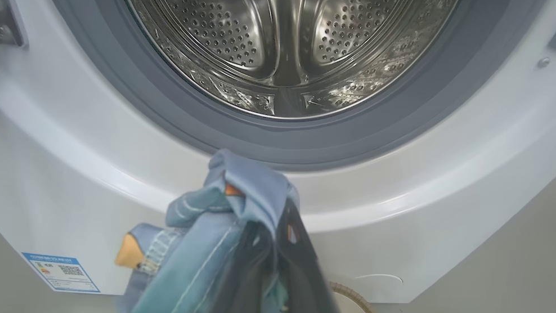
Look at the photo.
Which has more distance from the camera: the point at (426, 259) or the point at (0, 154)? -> point at (426, 259)
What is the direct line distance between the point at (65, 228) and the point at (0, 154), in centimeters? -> 10.1
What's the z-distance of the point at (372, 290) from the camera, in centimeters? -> 43.3
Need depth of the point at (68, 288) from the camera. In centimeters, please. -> 37.0
